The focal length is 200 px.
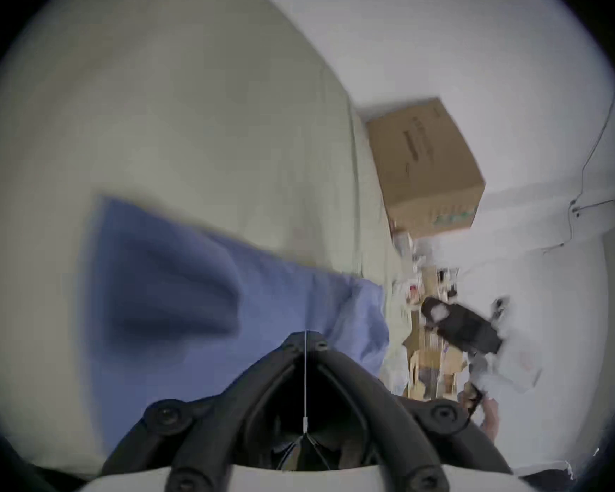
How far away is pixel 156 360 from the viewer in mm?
92

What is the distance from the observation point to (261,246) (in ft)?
0.63

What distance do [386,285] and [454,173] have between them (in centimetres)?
60.9

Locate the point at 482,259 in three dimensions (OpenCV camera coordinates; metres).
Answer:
(2.674, 0.179, 2.301)

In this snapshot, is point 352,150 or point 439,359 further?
point 439,359

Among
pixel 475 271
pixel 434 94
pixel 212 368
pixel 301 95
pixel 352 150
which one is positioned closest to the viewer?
pixel 212 368

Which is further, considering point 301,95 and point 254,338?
point 301,95

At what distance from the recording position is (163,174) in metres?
0.12

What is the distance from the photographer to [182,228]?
0.12 m

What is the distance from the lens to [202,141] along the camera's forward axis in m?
0.15

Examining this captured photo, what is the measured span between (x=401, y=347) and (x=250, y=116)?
95.6 centimetres

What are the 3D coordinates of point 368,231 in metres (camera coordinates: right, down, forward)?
(0.161, -0.038, 0.516)

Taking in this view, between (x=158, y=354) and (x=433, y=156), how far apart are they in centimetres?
109.3

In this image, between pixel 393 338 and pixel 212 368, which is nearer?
pixel 212 368

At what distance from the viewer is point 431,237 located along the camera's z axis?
133.6cm

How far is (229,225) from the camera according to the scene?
0.16 meters

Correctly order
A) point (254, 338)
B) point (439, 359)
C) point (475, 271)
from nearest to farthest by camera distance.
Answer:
point (254, 338) → point (439, 359) → point (475, 271)

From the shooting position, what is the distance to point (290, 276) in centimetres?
21.4

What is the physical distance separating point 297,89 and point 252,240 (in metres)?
0.34

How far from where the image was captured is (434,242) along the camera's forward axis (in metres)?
1.33

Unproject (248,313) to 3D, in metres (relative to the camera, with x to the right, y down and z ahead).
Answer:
(-0.051, 0.058, 0.161)

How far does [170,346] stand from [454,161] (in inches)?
42.33

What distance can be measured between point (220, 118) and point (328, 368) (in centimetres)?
22.5
